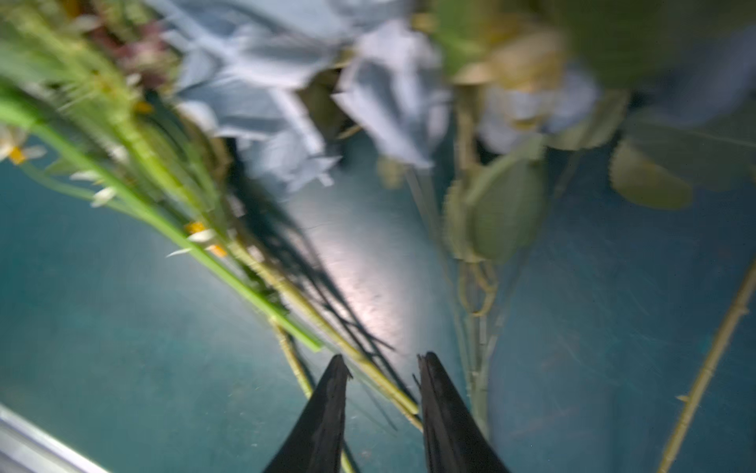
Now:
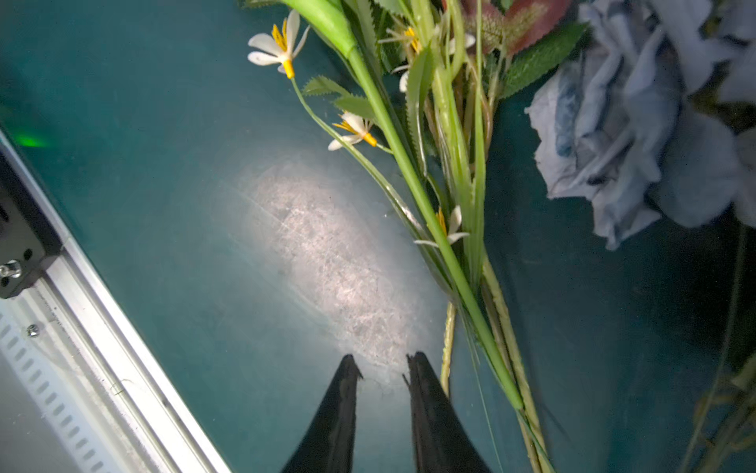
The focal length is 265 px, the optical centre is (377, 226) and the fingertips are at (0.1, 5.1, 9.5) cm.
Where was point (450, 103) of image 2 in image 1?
[143, 132]
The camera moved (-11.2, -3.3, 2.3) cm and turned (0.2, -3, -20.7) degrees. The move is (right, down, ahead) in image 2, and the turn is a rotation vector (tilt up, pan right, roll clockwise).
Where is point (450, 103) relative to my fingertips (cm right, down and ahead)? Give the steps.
In image 1: (143, 132)
Lens distortion: small
Without the rotation = (143, 132) rotated by (-0.2, 3, 20.7) degrees = (212, 66)
Shift in x = 212 − 450 = -238 px
Pixels from centre = 212 − 377 = -165 px
Depth = (focal length × move right − pixels from centre × move ahead) ÷ shift = (265 × (-11.2) − (-165) × 2.3) ÷ (-238) = (-2968 − (-379.5)) ÷ (-238) = -2588.5 ÷ (-238) = 10.9 cm
Right of the camera ≈ 3.0 cm
Down from the camera ≈ -4.7 cm
From the fingertips = (right, down, depth) − fingertips = (3.0, -4.7, 10.9) − (0.1, 5.1, 9.5) = (2.9, -9.8, 1.4) cm
Between the fingers? no
